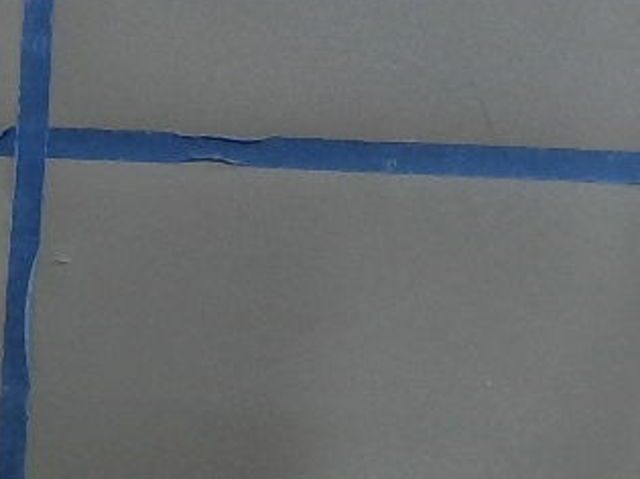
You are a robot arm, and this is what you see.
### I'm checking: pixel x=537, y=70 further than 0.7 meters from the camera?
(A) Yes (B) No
(B) No

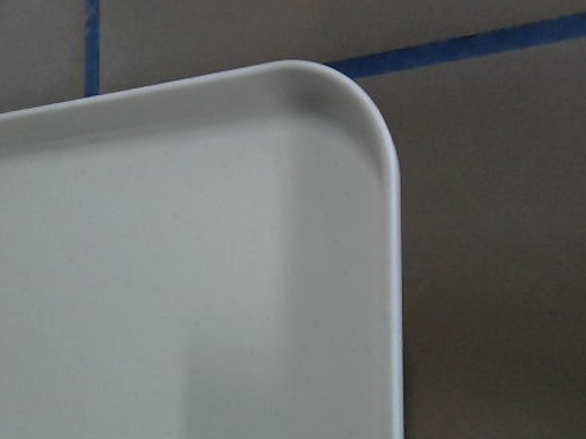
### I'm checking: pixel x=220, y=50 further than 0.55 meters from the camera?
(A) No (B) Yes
(A) No

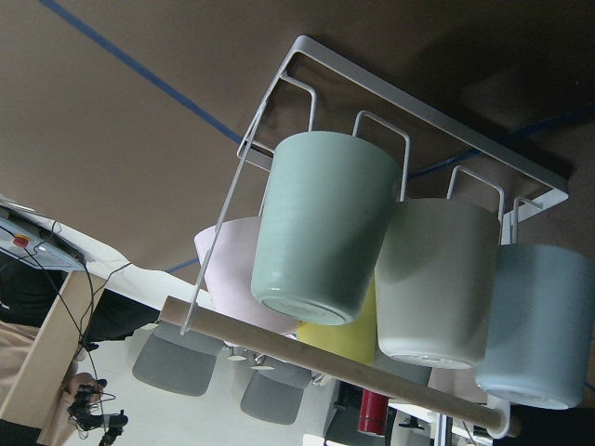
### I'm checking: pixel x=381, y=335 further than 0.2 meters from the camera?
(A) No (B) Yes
(B) Yes

